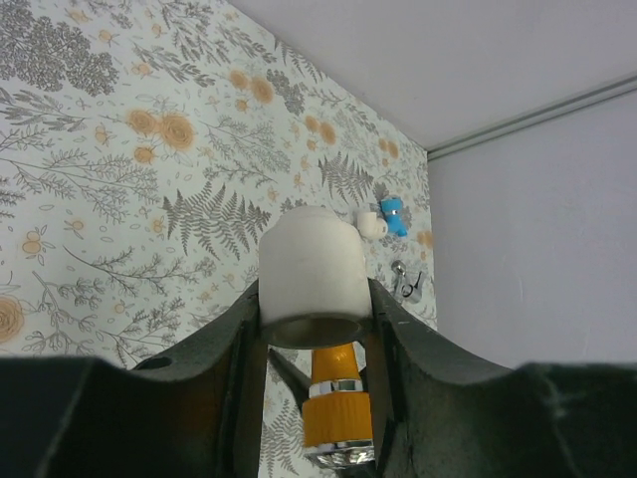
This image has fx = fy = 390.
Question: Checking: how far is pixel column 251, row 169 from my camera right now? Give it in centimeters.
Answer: The estimated depth of pixel column 251, row 169 from the camera is 54.2 cm.

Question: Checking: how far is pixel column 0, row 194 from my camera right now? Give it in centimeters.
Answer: The estimated depth of pixel column 0, row 194 from the camera is 33.1 cm.

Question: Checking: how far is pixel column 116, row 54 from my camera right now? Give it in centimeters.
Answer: The estimated depth of pixel column 116, row 54 from the camera is 42.8 cm.

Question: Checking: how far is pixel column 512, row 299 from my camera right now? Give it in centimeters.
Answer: The estimated depth of pixel column 512, row 299 from the camera is 81.2 cm.

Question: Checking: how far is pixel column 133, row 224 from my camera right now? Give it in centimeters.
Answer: The estimated depth of pixel column 133, row 224 from the camera is 41.0 cm.

